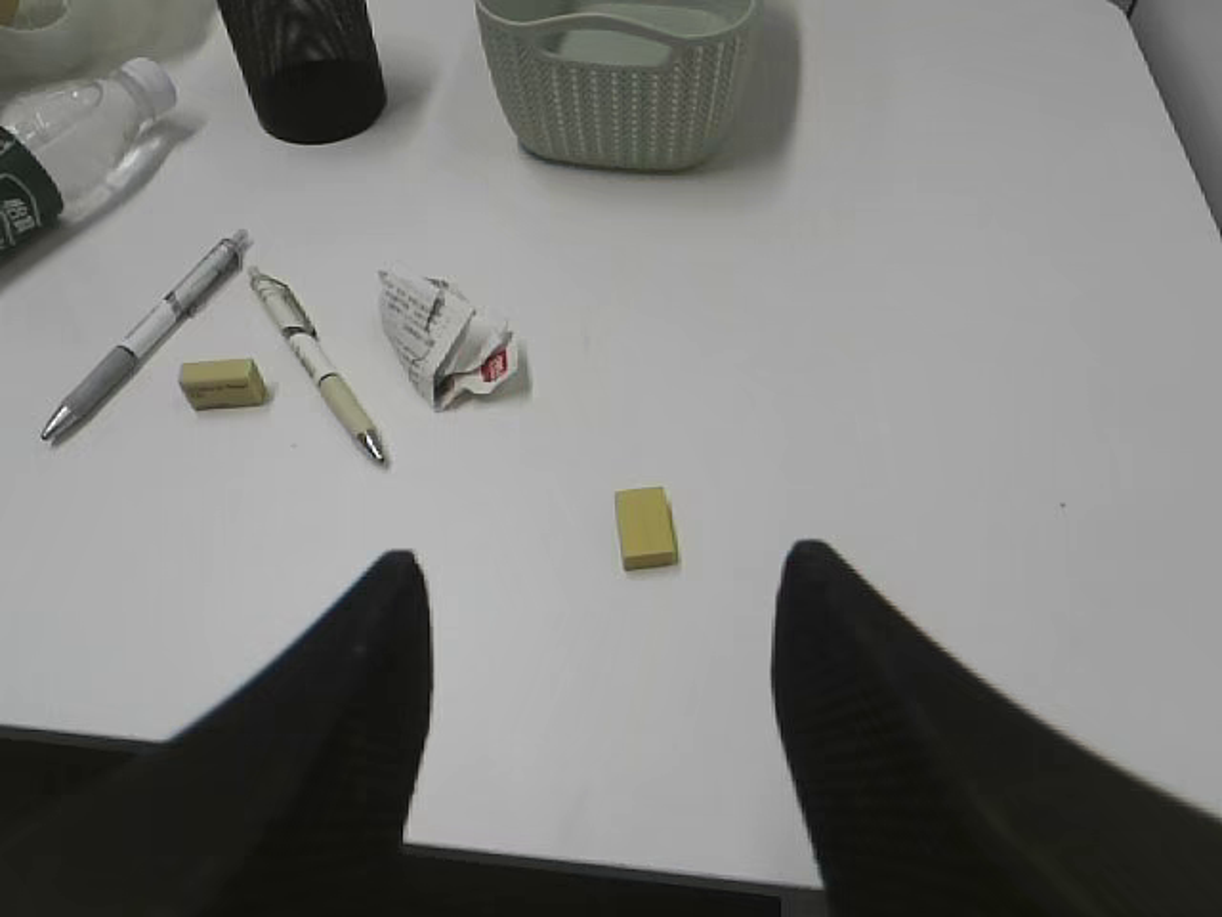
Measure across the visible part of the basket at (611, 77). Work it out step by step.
Real span ≈ 13.4 cm
Edge pixels: (495, 86), (745, 86)
Apparent span = 745 − 495 = 250 px
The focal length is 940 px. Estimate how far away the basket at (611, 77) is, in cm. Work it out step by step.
Distance = focal length × real span / apparent span = 940 × 13.4 / 250 = 50.4 cm
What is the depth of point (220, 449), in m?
0.417
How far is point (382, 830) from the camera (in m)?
0.100
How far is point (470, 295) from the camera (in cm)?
47.4
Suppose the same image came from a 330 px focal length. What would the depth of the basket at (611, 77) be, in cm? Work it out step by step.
Distance = focal length × real span / apparent span = 330 × 13.4 / 250 = 17.7 cm
